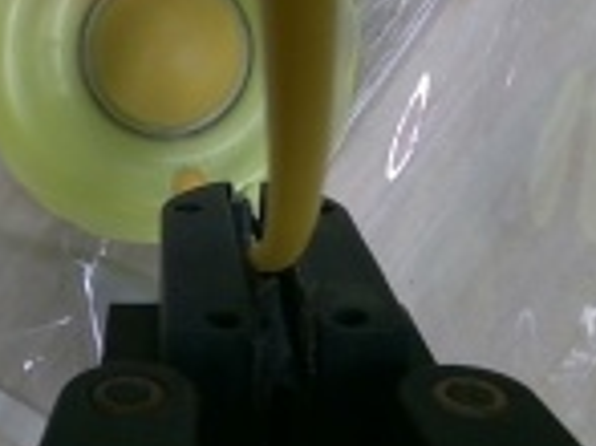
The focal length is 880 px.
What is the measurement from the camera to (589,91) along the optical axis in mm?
277

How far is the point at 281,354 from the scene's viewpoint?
0.310 feet

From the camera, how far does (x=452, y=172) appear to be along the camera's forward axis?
26.6 cm

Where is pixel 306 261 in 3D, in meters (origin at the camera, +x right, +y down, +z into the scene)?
(0.001, 0.004, 0.104)

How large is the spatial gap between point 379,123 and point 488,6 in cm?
4.7

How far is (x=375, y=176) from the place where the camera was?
10.24 inches

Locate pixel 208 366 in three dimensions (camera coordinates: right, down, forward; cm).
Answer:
(-0.9, 1.4, 8.5)

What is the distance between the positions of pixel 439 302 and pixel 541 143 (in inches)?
2.20

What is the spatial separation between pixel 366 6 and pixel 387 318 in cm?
18.2

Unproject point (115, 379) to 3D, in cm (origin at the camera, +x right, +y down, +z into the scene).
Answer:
(-1.6, 1.4, 7.7)

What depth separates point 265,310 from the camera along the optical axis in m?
0.101

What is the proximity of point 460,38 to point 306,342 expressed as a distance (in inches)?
7.58

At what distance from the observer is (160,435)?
69mm

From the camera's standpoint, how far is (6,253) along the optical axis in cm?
23.1

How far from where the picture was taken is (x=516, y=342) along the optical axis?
0.906 ft

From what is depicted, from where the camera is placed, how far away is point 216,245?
0.110m

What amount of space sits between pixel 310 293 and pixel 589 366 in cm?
21.3
